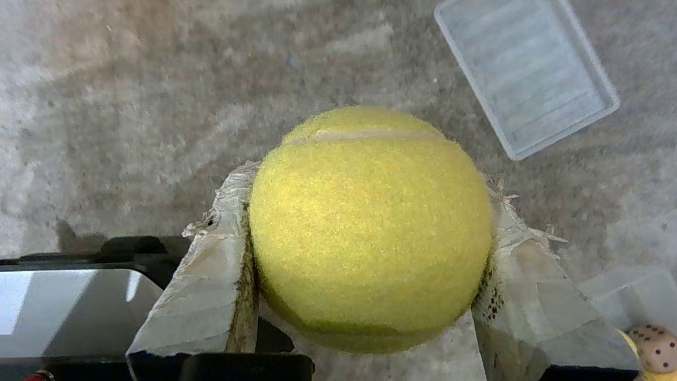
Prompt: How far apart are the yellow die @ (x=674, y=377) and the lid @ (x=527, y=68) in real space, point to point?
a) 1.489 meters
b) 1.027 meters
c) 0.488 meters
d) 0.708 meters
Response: c

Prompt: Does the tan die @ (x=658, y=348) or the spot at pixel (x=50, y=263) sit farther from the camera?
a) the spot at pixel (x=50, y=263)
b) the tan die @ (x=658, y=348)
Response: b

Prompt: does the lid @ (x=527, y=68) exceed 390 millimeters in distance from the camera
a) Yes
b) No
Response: a

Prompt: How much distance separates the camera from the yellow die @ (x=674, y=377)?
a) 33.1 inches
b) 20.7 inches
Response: b

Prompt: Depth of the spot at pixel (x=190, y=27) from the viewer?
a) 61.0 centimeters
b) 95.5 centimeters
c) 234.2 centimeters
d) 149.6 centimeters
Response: a

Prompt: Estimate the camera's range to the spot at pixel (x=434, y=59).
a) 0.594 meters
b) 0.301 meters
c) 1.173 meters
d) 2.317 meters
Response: a

